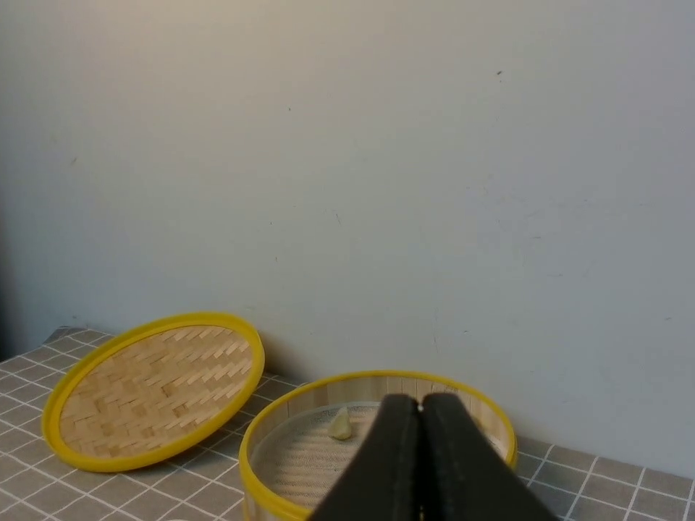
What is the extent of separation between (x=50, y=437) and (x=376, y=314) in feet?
1.257

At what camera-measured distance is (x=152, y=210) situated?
947mm

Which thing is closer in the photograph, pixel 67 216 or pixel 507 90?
pixel 507 90

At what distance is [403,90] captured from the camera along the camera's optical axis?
0.681m

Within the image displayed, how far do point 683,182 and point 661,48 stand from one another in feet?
0.380

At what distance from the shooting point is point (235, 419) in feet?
2.619

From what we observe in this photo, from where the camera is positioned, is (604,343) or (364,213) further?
(364,213)

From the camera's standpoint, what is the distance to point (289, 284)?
0.847m

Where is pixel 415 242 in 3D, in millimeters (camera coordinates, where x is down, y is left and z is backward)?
(-20, -75, -726)

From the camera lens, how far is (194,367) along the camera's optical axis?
33.67 inches

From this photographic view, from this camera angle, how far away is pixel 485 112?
0.639 m

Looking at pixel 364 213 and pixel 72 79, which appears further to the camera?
pixel 72 79

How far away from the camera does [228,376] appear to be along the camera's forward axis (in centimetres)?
81.5

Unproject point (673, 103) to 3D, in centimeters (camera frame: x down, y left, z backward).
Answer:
(-13.5, -27.8, -54.6)

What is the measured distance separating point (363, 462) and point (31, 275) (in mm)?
1195

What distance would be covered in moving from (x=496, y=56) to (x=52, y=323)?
0.903m

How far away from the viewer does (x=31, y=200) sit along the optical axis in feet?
3.584

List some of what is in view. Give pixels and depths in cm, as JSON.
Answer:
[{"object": "lid", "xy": [153, 390], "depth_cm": 84.0}, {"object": "dumpling", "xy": [341, 425], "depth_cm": 71.5}, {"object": "basket", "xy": [353, 388], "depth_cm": 74.5}]
